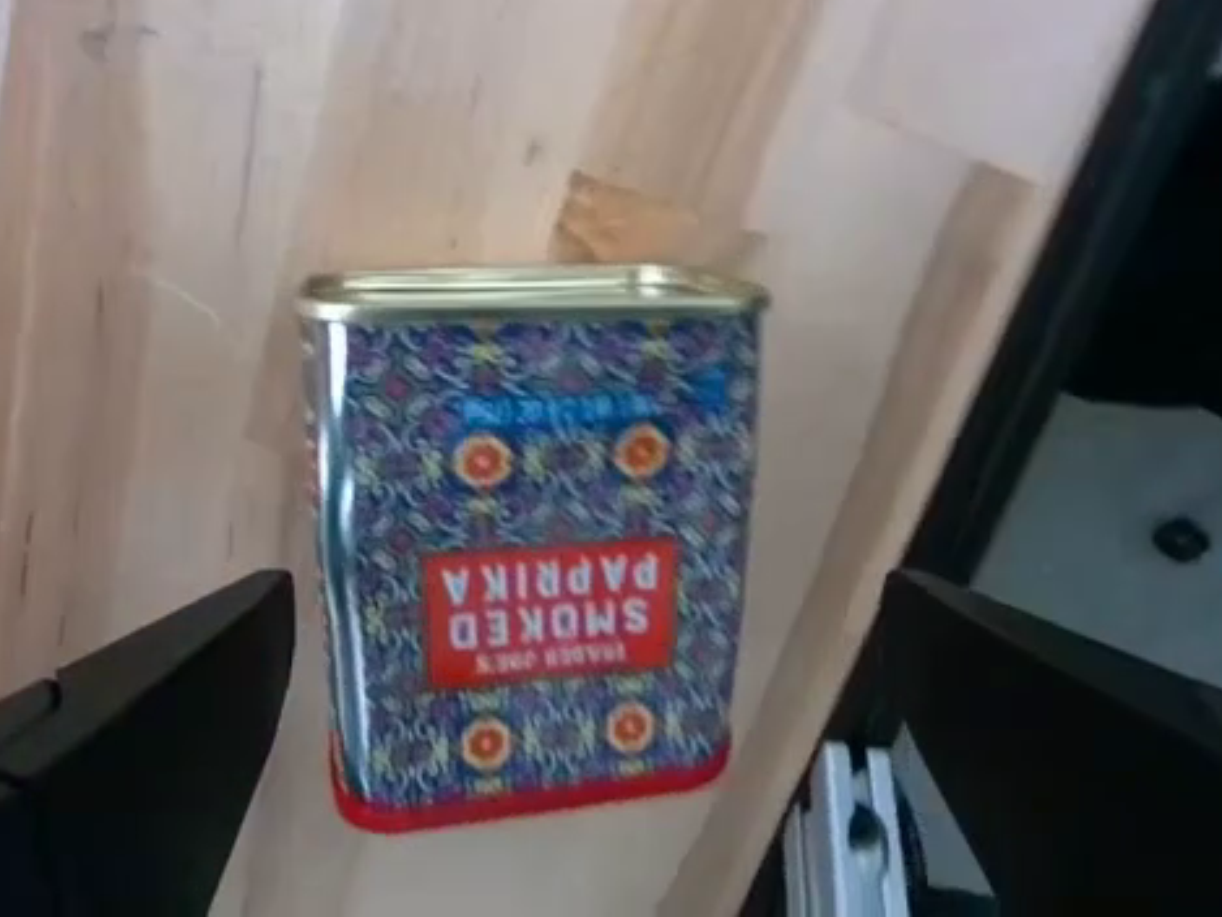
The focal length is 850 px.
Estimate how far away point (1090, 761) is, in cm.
7.3
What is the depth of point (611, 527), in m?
0.122
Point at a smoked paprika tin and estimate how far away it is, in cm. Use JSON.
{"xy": [530, 394], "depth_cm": 11.2}
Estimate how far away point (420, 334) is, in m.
0.107
